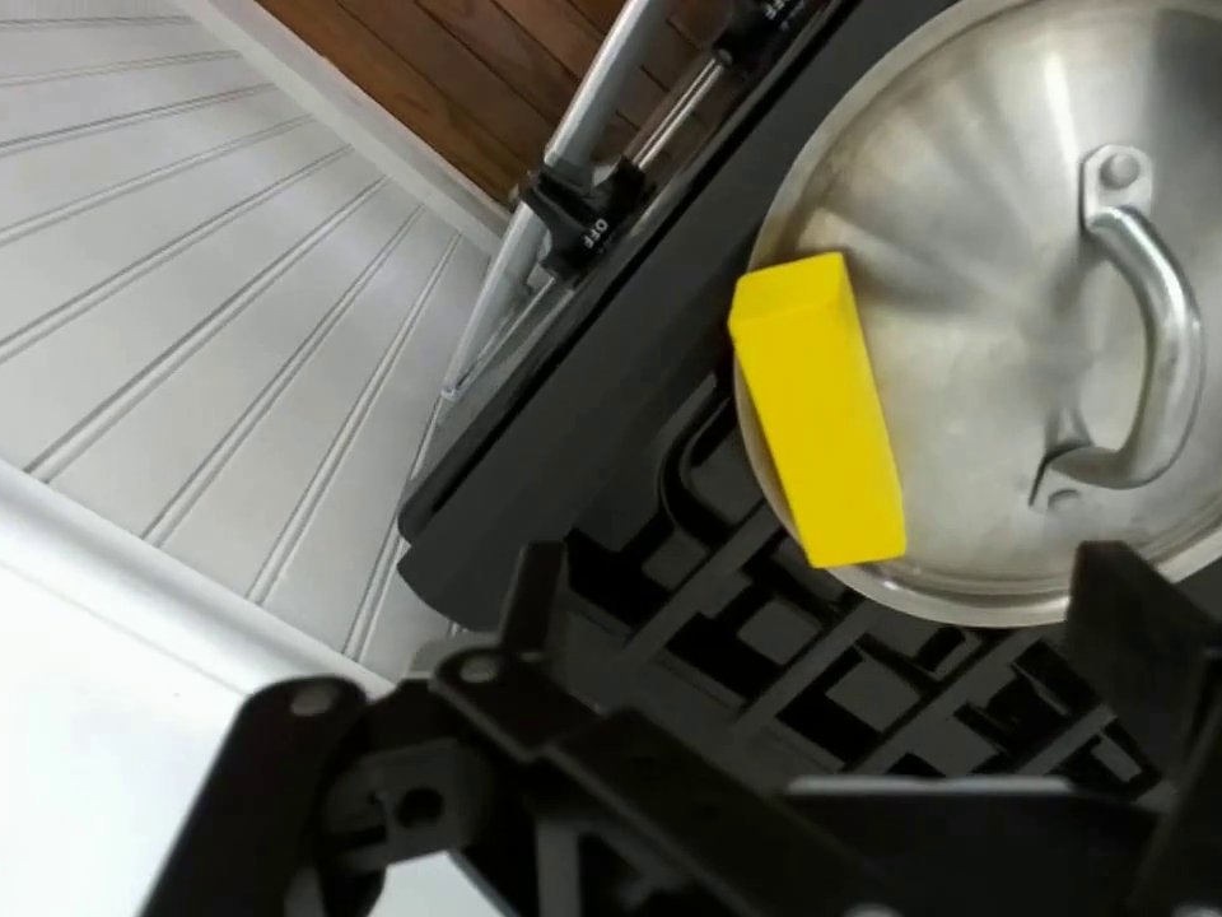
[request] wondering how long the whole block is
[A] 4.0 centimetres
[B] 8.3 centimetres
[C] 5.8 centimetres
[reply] [B]
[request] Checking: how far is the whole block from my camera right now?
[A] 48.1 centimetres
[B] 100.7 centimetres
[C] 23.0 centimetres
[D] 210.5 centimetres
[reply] [C]
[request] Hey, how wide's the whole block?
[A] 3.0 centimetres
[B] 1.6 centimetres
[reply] [A]
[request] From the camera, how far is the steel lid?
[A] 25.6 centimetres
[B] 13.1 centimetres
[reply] [A]
